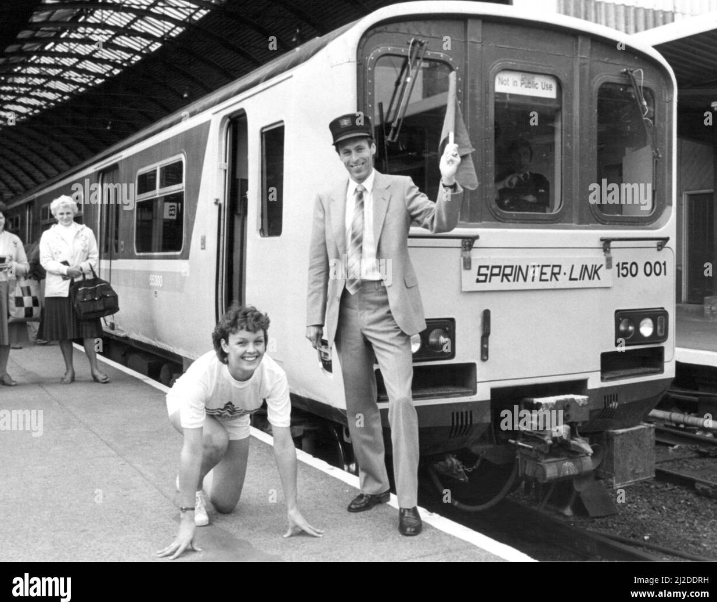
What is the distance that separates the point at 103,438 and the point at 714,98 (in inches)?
435

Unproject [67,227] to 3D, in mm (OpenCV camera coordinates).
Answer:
(-2725, -691, 7925)

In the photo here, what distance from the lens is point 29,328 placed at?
1263 centimetres

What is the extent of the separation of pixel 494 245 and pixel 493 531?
6.40ft

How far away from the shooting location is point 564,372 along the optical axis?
496 centimetres

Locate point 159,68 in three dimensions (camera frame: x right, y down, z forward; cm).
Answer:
(-501, -588, 2133)

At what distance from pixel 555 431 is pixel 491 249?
1.06 meters

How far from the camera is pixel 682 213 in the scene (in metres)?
15.8

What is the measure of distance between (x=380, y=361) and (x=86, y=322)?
4.70m

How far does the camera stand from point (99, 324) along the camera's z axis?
26.7 feet

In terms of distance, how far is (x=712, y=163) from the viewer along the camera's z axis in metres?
15.1

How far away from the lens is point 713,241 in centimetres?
1497

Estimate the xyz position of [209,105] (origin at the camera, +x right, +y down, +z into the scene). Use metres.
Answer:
(-1.20, -1.57, 6.79)

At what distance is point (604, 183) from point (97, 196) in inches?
288

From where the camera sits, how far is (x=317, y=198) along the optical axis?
4346 millimetres

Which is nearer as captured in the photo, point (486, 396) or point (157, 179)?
point (486, 396)

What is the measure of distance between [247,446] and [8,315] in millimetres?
4873

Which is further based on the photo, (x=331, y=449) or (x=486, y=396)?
(x=331, y=449)

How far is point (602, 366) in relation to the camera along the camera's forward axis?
5190mm

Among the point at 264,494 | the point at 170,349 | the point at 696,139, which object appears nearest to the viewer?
the point at 264,494

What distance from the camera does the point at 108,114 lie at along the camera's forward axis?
2732cm

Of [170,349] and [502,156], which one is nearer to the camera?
[502,156]

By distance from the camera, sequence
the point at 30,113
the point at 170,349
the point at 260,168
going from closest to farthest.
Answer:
the point at 260,168
the point at 170,349
the point at 30,113
